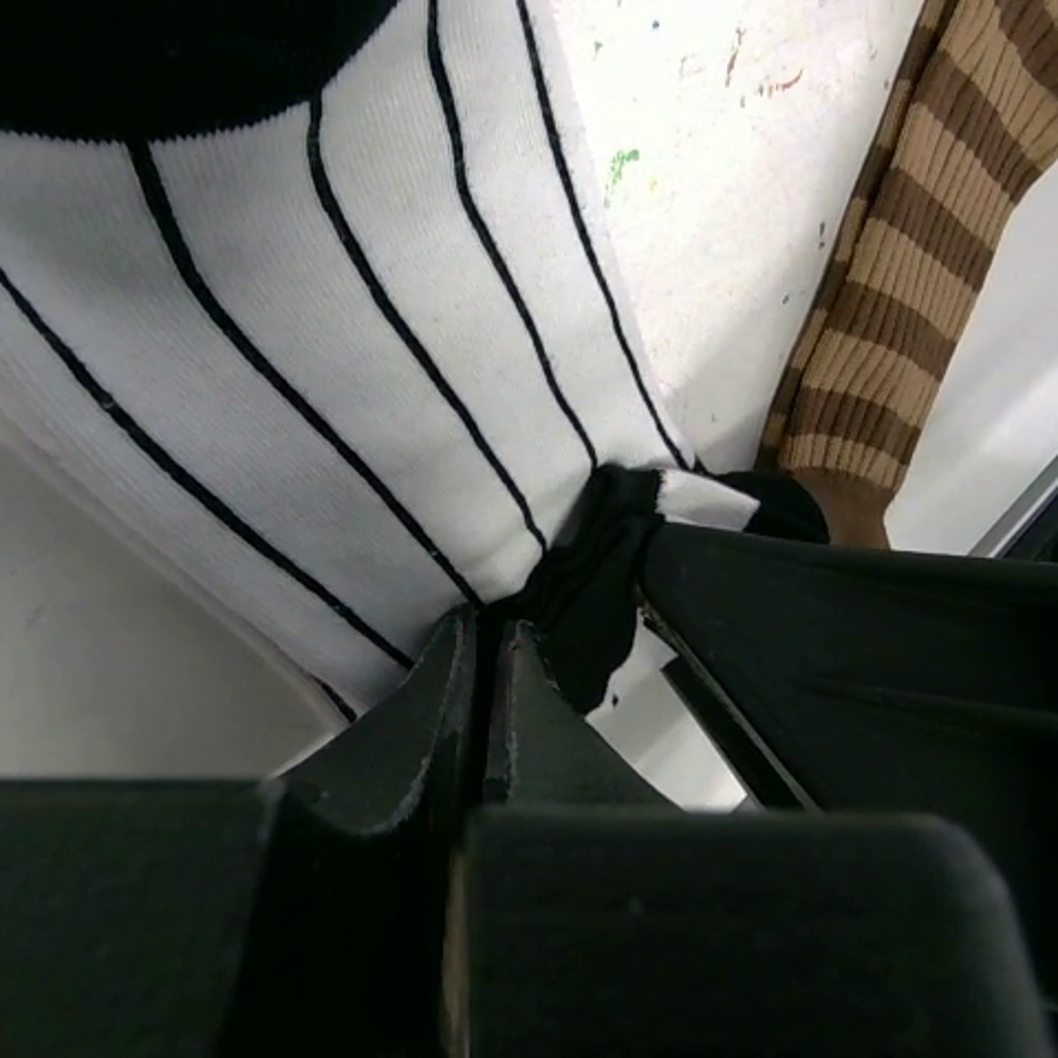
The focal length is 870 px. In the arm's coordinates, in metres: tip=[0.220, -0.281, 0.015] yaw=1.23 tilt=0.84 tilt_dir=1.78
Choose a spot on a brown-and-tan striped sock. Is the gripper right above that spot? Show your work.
Brown-and-tan striped sock: at (1001, 78)
Going straight down, the gripper lands at: (464, 616)
Error right in the picture ≈ 0.156 m
Error up in the picture ≈ 0.088 m
Picture right, in the arm's axes = (cos(yaw), sin(yaw)) = (cos(1.23), sin(1.23)) = (0.334, 0.942)
Picture up, in the arm's axes = (-sin(yaw), cos(yaw)) = (-0.942, 0.334)
Move = error right × picture right + error up × picture up = 0.156 × (0.334, 0.942) + 0.088 × (-0.942, 0.334) = (-0.031, 0.176) m
Target = tip + move = (0.220, -0.281) + (-0.031, 0.176) = (0.189, -0.105) m
Distance to move = √((-0.031)² + 0.176²) = 0.179 m
Lined up (within 0.02 m)? 0.179 ≥ 0.02, so no
